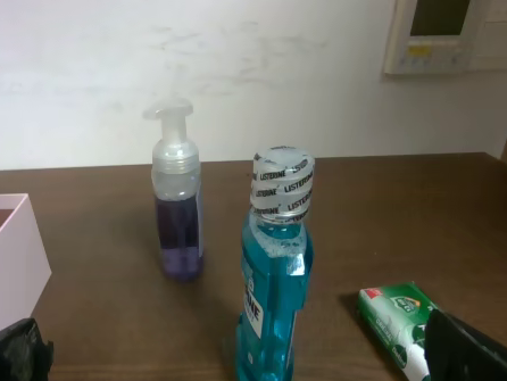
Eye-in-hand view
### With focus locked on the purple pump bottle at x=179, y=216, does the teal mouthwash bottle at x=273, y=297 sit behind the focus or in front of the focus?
in front of the focus

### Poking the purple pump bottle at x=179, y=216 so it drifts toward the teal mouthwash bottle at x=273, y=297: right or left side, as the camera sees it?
left

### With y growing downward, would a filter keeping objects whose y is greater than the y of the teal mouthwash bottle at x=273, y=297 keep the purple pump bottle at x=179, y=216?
no

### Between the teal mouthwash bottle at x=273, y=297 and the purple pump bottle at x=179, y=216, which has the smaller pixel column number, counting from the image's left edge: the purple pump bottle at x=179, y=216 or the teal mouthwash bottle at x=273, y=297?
the purple pump bottle

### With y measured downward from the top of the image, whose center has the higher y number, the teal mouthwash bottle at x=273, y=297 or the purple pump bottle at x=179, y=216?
the teal mouthwash bottle

